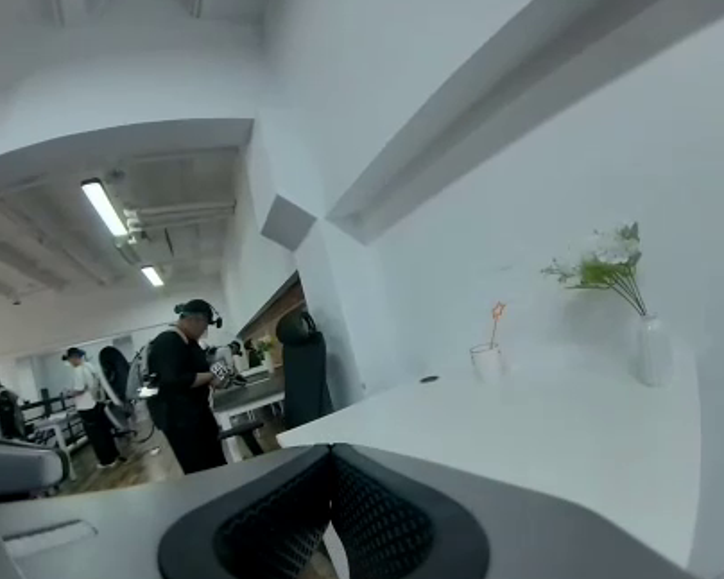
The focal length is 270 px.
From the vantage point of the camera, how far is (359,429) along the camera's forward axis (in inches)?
23.52

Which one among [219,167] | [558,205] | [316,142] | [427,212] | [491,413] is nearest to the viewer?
[491,413]

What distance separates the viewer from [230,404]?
1.37m

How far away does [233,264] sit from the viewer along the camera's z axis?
3.75 metres

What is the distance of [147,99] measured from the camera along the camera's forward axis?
3.160 ft

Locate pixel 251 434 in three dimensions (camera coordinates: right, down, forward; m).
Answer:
(-0.543, 0.726, 1.168)

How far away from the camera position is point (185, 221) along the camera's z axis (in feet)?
10.24

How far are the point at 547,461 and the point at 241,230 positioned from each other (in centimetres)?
335.8

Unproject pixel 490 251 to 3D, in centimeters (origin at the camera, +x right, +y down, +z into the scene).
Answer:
(35.1, -10.6, 71.9)

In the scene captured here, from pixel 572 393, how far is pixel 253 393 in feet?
5.25

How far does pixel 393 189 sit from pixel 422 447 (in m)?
0.86

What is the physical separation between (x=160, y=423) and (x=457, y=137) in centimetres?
204.0

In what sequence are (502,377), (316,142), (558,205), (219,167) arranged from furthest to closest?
(219,167) → (316,142) → (502,377) → (558,205)

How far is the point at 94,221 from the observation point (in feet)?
8.95

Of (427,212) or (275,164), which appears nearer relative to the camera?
(427,212)

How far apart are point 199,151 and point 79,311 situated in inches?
172.16

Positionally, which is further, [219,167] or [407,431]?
[219,167]

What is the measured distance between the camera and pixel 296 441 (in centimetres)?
59.3

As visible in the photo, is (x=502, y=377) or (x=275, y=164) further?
(x=275, y=164)

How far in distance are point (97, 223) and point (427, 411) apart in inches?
182.96

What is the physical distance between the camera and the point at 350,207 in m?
1.10

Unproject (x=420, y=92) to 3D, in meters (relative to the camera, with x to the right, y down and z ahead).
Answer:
(0.155, -0.496, 0.611)

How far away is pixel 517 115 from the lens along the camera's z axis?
1.892 ft
